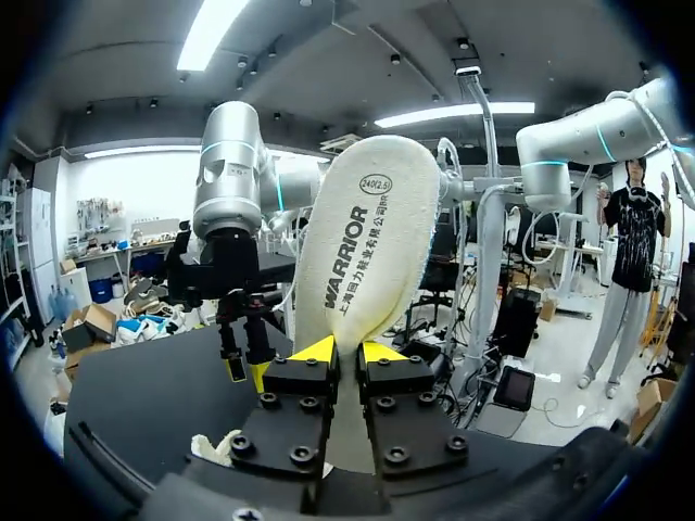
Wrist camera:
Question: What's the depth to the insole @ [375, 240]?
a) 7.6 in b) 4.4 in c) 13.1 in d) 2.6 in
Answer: b

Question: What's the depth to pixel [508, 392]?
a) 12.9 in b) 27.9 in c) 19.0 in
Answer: b

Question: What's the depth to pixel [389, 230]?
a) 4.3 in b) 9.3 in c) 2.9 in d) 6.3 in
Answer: a

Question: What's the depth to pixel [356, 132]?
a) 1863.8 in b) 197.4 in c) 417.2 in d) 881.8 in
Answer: b

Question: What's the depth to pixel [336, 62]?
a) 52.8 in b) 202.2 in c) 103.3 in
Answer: c

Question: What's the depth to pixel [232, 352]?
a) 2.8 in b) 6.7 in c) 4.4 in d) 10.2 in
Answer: d

